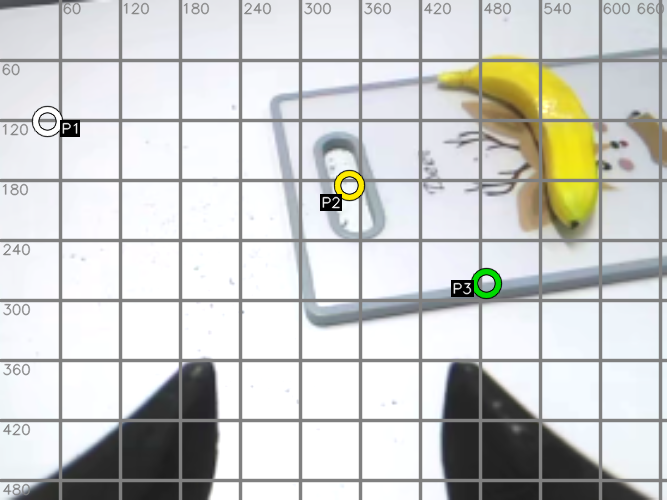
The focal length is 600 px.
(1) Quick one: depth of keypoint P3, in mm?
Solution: 381 millimetres
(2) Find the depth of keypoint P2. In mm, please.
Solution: 435 millimetres
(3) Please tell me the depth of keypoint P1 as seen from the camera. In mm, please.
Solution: 479 millimetres
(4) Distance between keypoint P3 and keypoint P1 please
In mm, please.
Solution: 362 millimetres
